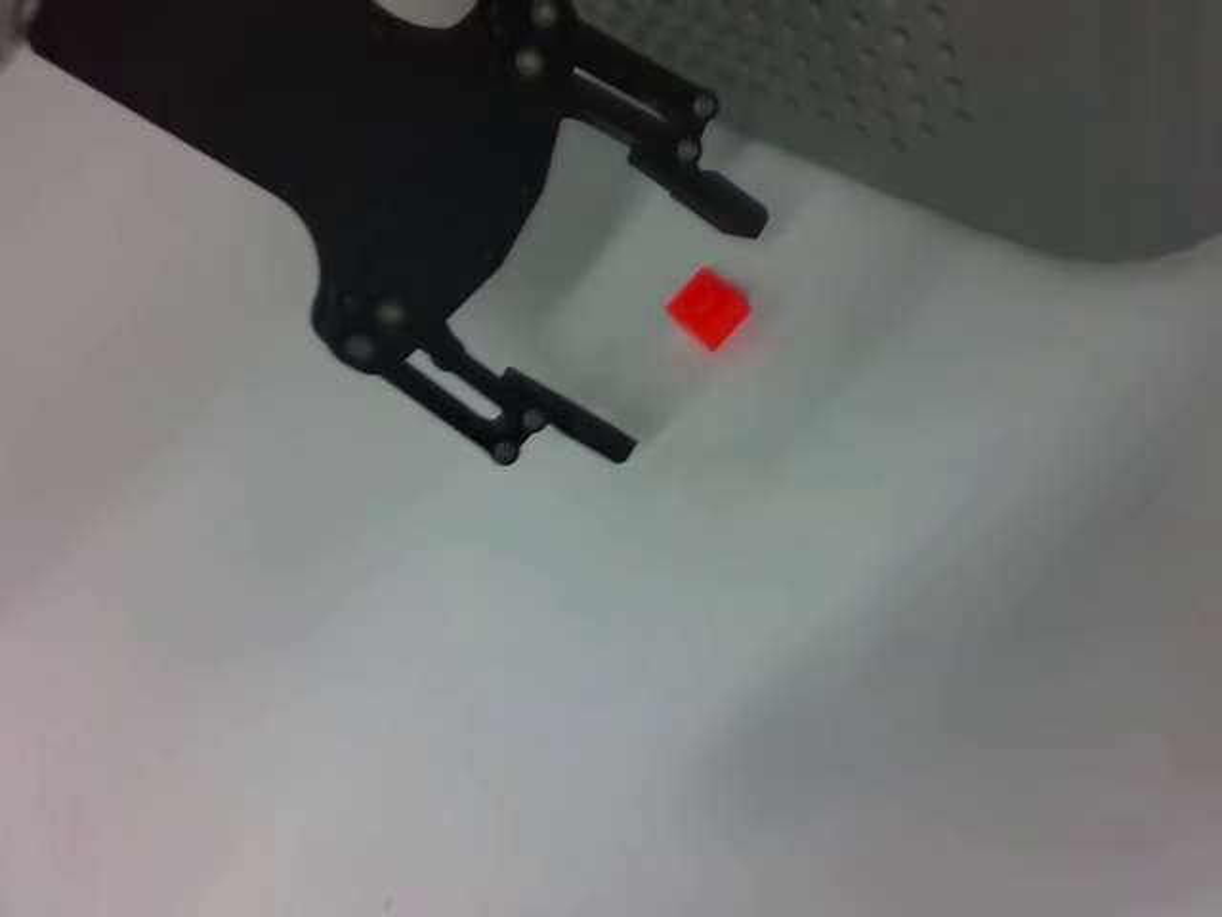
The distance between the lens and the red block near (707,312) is 30.7 cm.
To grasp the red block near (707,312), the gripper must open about 1.8 cm.
